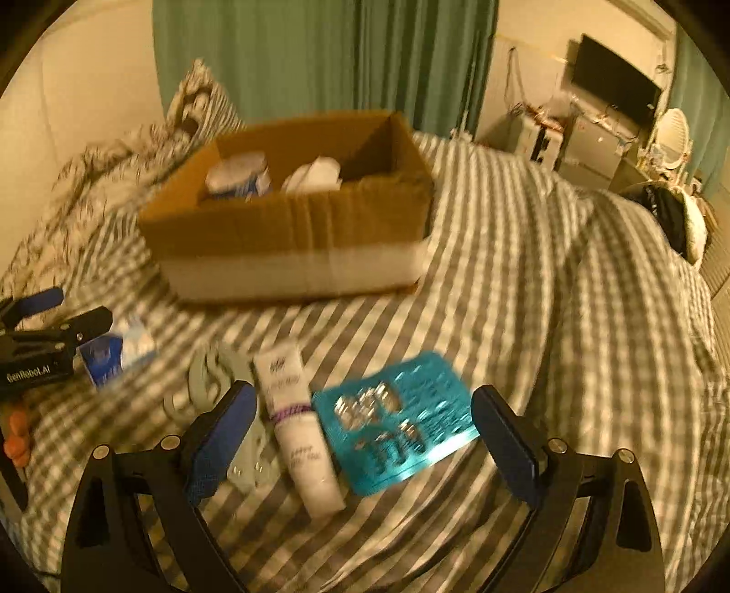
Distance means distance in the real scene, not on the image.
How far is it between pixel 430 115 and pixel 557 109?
92.1 cm

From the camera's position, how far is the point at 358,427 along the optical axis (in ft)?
0.487

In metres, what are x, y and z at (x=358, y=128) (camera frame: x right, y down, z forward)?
(-0.007, -0.200, 0.271)

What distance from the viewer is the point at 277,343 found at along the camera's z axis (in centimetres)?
20.4

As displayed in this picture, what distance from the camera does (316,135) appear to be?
272 millimetres

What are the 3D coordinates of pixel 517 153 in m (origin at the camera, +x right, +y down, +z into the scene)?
(0.872, -0.876, 1.260)

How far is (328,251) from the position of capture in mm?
181

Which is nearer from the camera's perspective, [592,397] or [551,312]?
[592,397]

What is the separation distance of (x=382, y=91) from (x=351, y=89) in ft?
0.747

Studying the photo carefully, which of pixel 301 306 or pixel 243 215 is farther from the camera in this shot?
pixel 301 306

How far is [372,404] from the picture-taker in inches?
6.24

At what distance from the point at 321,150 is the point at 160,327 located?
25.6cm

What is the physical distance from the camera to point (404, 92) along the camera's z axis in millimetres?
1563

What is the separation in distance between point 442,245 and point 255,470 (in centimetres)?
25.5

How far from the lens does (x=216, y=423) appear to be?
0.074m

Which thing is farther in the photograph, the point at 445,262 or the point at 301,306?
the point at 445,262

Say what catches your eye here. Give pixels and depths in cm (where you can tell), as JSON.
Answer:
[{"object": "coiled grey cable", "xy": [215, 383]}, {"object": "white roll", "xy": [237, 176], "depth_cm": 21.7}, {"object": "cardboard box", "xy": [292, 237], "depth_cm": 16.9}, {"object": "white tube", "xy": [299, 429], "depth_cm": 14.1}, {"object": "dark bag", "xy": [671, 215]}, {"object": "teal blister card", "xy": [397, 420], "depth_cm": 15.3}]

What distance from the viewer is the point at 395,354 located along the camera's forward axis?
18.6cm
